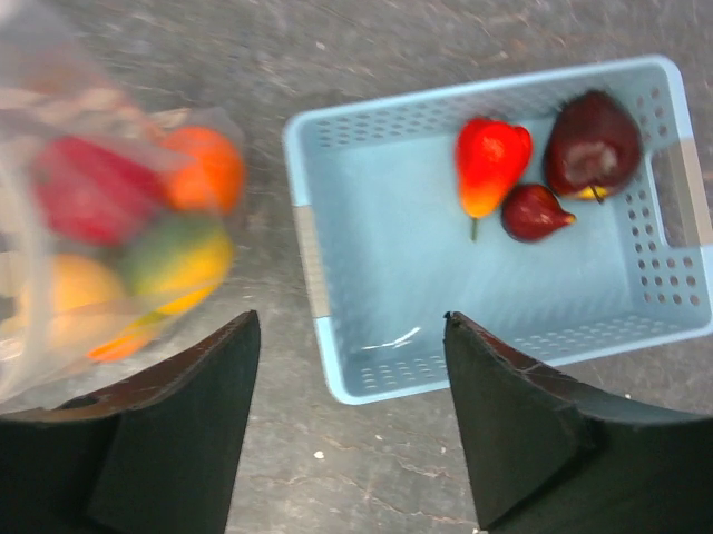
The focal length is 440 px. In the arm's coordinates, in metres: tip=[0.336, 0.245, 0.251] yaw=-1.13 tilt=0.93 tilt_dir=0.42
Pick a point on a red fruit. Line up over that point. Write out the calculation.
Red fruit: pixel (533, 214)
Spot straight below the gripper: (342, 299)
Error right in the image ~ 0.155 m
Error up in the image ~ 0.071 m
Image right, in the arm's axes = (cos(yaw), sin(yaw)) = (cos(-1.13), sin(-1.13)) = (0.427, -0.904)
Image up, in the arm's axes = (-sin(yaw), cos(yaw)) = (0.904, 0.427)
Move = error right * image right + error up * image up = 0.155 * (0.427, -0.904) + 0.071 * (0.904, 0.427) = (0.130, -0.110) m
Goal = tip + move = (0.336, 0.245) + (0.130, -0.110) = (0.466, 0.135) m
Length of the move = sqrt(0.130**2 + (-0.110)**2) = 0.170 m
Lined up to begin with (within 0.02 m)? 0.170 >= 0.02, so no
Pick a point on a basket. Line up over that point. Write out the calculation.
Basket: pixel (605, 288)
Spot straight below the gripper: (342, 299)
Error right in the image ~ 0.241 m
Error up in the image ~ 0.010 m
Image right, in the arm's axes = (cos(yaw), sin(yaw)) = (cos(-1.13), sin(-1.13)) = (0.427, -0.904)
Image up, in the arm's axes = (-sin(yaw), cos(yaw)) = (0.904, 0.427)
Move = error right * image right + error up * image up = 0.241 * (0.427, -0.904) + 0.010 * (0.904, 0.427) = (0.112, -0.214) m
Goal = tip + move = (0.336, 0.245) + (0.112, -0.214) = (0.448, 0.031) m
Length of the move = sqrt(0.112**2 + (-0.214)**2) = 0.242 m
Lined up to begin with (within 0.02 m)? 0.242 >= 0.02, so no
